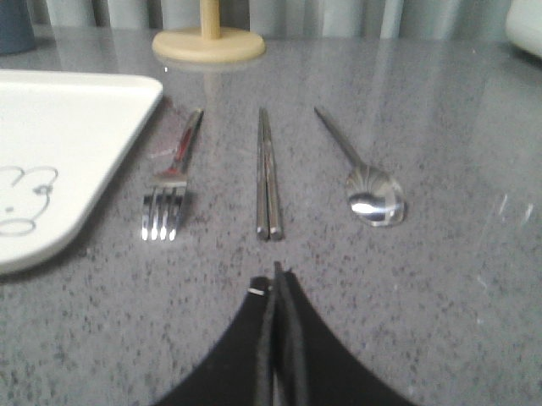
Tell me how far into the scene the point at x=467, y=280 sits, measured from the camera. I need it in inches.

8.1 inches.

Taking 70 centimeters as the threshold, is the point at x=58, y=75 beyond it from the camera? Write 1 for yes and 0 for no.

0

